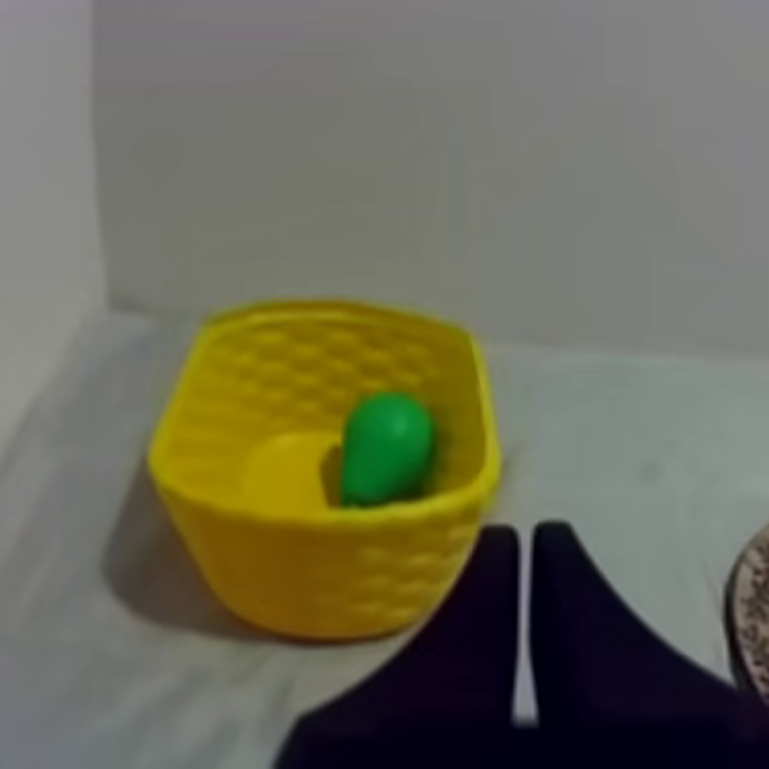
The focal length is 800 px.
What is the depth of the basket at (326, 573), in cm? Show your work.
Actual span ~ 18.2 cm
Edge pixels: (150, 471), (498, 471)
Apparent span = 498 - 150 = 348 px
Depth = focal length * actual span / apparent span = 800 * 18.2 / 348 = 41.8 cm
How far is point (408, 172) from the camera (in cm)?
68.6
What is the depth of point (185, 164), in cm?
66.7
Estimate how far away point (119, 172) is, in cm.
66.5
